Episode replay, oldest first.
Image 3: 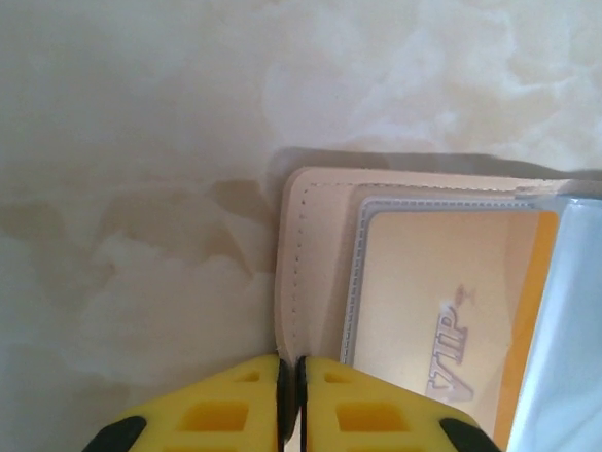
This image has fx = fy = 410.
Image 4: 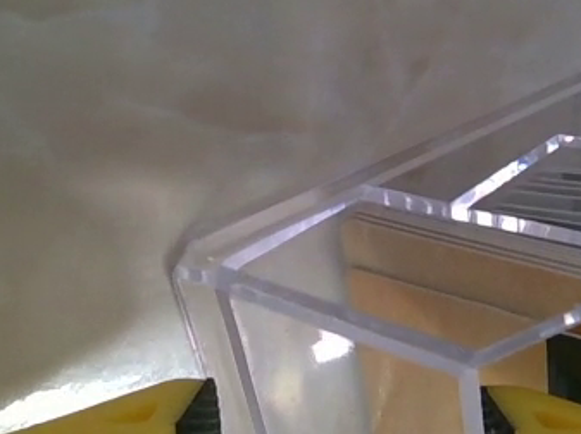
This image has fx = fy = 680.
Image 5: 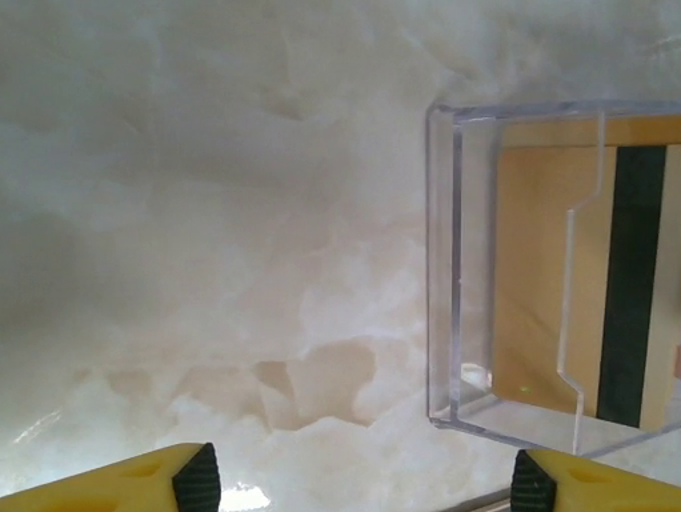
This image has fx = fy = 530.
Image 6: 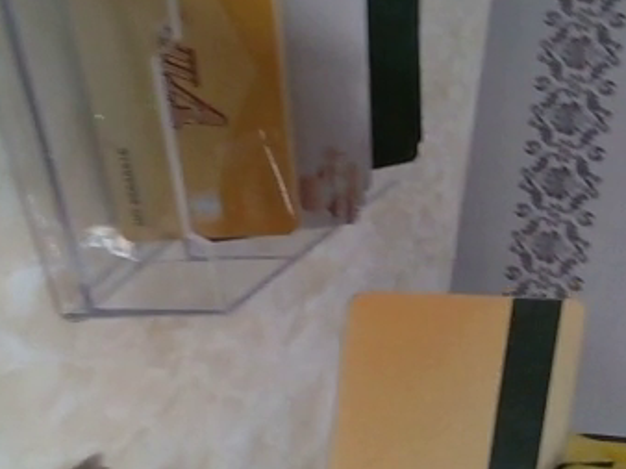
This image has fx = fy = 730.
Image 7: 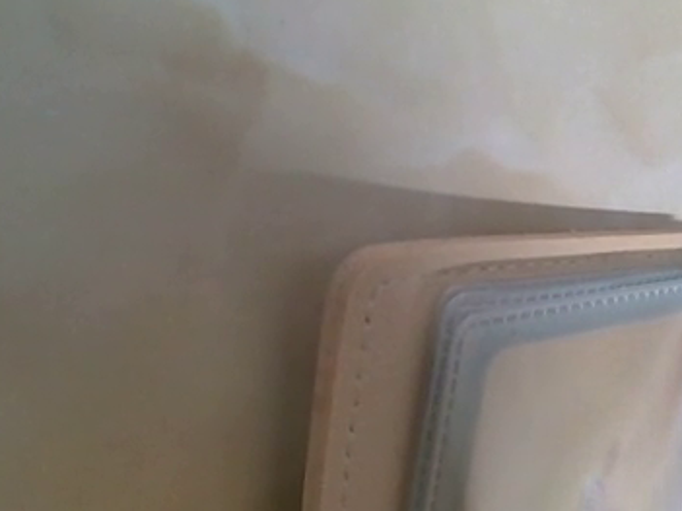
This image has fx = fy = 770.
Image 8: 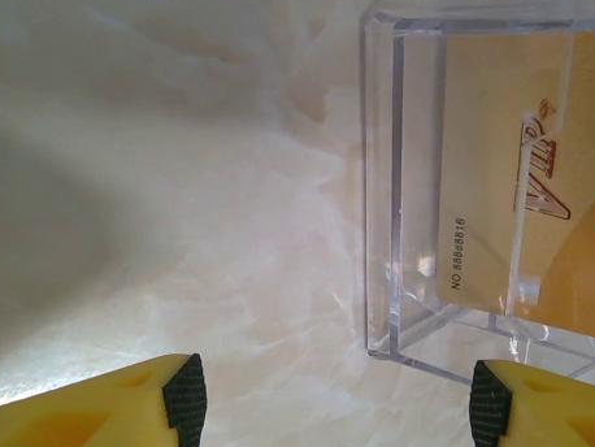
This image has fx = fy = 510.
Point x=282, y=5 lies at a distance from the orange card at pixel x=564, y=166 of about 3.4 inches.
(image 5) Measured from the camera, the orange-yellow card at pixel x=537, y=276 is 6.6 inches away.
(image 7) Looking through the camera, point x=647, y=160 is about 3.9 inches away.
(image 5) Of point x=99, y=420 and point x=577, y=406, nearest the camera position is point x=99, y=420.
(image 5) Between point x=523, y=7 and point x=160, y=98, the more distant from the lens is point x=523, y=7.
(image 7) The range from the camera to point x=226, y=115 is 2.8 inches.
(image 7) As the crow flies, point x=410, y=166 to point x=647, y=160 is 1.4 inches.
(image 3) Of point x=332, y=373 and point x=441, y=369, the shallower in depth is point x=332, y=373.
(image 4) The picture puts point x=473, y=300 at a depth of 3.7 inches.
